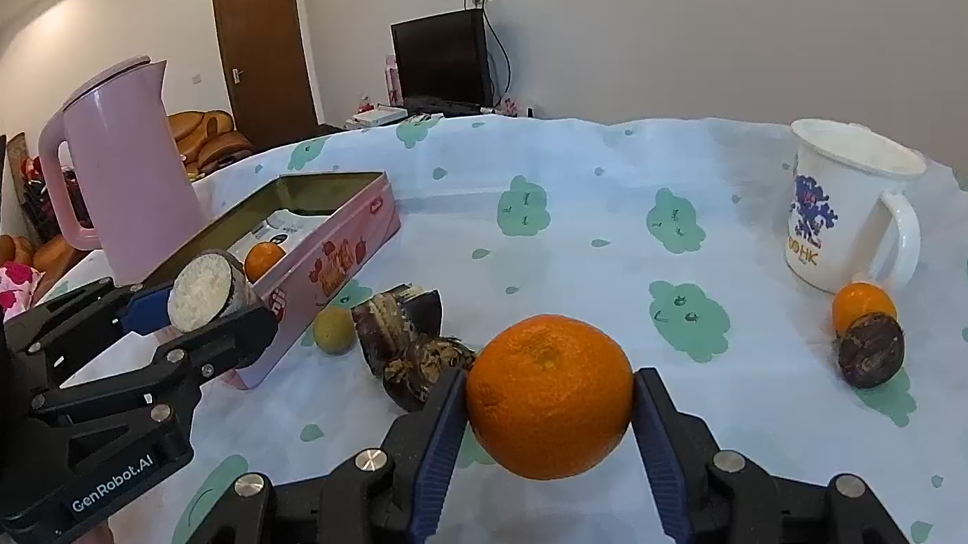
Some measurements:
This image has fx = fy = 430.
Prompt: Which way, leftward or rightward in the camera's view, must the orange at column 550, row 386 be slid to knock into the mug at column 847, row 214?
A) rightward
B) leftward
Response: A) rightward

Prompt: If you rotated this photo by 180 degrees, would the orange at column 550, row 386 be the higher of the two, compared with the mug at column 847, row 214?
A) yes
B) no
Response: A) yes

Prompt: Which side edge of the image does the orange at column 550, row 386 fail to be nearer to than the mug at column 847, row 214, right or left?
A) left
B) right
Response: B) right

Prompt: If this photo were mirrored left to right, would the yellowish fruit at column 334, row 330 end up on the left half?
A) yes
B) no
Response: B) no

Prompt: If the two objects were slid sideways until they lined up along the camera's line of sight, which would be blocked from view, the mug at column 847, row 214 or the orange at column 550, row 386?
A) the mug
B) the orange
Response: A) the mug

